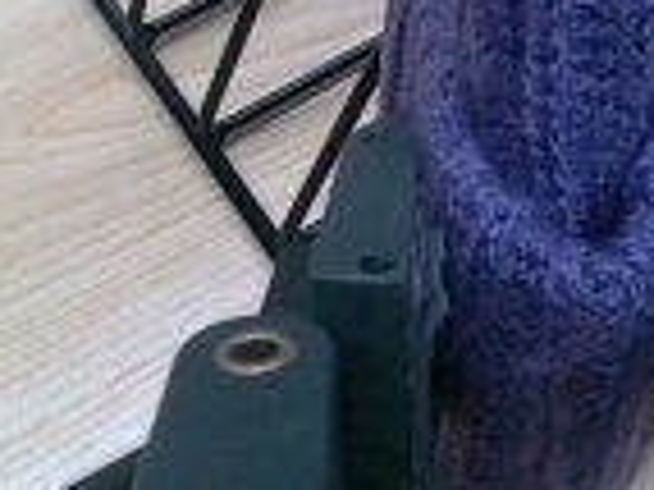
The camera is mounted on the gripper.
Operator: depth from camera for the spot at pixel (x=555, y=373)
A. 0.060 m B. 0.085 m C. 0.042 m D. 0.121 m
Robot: B
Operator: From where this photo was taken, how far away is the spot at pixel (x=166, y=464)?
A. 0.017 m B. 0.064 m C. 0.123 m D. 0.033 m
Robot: B
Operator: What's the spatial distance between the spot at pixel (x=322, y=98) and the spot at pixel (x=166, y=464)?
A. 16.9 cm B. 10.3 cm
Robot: A
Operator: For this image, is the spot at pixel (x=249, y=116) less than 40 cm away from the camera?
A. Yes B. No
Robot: A
